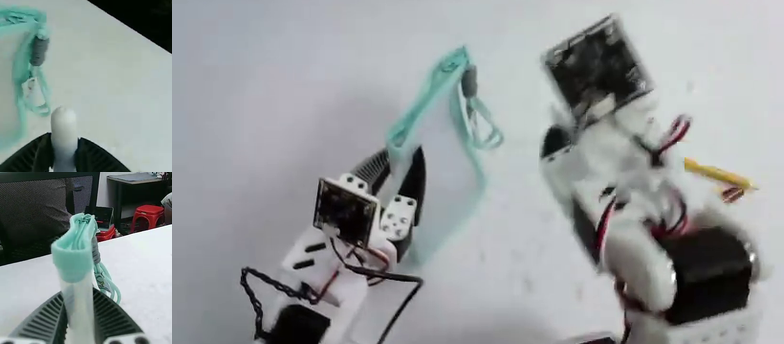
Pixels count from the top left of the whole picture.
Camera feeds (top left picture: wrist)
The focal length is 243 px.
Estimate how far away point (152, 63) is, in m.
0.47
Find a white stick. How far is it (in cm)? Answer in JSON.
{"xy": [63, 124], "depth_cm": 12.2}
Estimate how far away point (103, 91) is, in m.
0.42
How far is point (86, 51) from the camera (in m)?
0.44
